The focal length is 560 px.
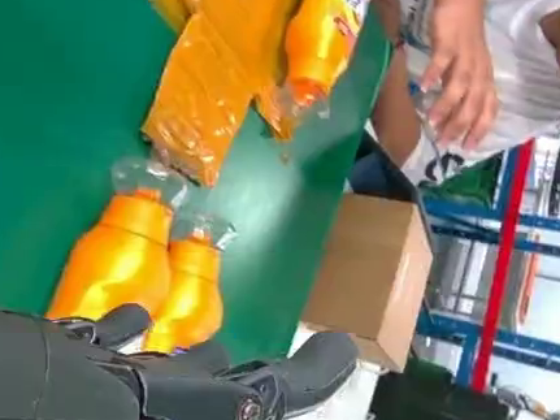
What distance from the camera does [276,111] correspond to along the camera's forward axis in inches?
24.39

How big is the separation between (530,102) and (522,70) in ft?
0.17

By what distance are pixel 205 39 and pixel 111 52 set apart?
10.7cm

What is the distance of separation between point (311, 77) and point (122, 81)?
0.747 ft

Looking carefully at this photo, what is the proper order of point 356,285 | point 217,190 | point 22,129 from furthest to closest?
point 356,285 > point 217,190 > point 22,129

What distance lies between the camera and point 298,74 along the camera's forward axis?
59.2 cm

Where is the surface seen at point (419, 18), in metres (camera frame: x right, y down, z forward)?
(0.213, -0.297, 0.898)

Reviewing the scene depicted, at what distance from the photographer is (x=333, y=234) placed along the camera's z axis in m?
0.84

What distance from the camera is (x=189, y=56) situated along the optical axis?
18.74 inches

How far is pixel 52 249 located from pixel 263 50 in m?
0.31

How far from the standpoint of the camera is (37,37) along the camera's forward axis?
1.138 feet

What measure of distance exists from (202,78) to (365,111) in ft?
1.43

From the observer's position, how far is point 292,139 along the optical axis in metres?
0.68

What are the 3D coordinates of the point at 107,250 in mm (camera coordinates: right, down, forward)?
(-121, 28, 383)

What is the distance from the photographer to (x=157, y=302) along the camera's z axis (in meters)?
0.41

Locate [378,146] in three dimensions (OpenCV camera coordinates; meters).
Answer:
(0.144, -0.095, 0.861)

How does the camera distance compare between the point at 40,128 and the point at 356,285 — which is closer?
the point at 40,128

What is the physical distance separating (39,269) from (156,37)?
0.21 meters

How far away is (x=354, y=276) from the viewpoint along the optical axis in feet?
2.63

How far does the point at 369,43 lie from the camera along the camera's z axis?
0.85 metres

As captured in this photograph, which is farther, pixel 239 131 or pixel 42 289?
pixel 239 131

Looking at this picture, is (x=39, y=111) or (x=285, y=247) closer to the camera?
(x=39, y=111)

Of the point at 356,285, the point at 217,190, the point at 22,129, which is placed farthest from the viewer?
the point at 356,285
